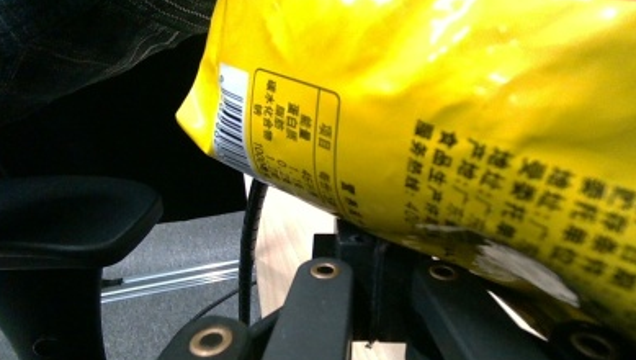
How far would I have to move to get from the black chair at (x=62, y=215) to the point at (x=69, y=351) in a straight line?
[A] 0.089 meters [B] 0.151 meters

[B]

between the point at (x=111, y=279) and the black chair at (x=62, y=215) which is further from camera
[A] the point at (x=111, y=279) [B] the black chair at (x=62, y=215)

[A]

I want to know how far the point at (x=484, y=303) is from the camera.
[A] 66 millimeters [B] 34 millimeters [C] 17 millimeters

[A]

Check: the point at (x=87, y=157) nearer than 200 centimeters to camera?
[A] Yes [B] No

[A]

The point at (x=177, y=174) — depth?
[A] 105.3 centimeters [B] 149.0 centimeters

[A]

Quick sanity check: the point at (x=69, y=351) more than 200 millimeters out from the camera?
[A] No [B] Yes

[B]

